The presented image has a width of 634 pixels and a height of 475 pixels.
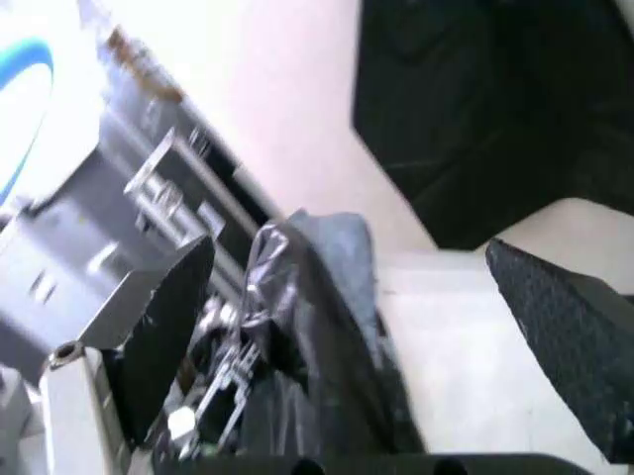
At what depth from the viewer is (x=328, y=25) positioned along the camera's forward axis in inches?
17.74

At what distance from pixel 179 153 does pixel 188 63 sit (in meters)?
0.51

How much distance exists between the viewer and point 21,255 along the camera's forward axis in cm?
128.4

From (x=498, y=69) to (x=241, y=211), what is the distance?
3.417 feet

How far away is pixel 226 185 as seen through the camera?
49.16 inches

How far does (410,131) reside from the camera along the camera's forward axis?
435 millimetres

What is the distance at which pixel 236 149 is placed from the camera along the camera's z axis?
0.81m

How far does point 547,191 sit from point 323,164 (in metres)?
0.38

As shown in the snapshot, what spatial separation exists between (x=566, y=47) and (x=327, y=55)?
0.30 metres

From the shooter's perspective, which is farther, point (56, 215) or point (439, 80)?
point (56, 215)

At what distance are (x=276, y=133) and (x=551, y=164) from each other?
47.4cm

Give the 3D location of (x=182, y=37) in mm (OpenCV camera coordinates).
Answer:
(-261, -305, 642)

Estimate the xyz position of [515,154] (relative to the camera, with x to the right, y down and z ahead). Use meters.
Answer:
(0.260, -0.081, 0.408)

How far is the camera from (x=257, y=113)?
26.22 inches

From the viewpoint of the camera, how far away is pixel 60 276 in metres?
1.34

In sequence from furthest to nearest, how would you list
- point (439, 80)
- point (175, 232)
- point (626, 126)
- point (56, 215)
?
point (56, 215) → point (175, 232) → point (439, 80) → point (626, 126)

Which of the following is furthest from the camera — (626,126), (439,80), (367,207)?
(367,207)

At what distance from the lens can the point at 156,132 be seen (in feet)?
5.55

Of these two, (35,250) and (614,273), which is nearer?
(614,273)

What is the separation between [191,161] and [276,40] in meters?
0.77

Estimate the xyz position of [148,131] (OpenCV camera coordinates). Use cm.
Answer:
(-90.1, -44.4, 174.9)

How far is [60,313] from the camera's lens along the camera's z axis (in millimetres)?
1369
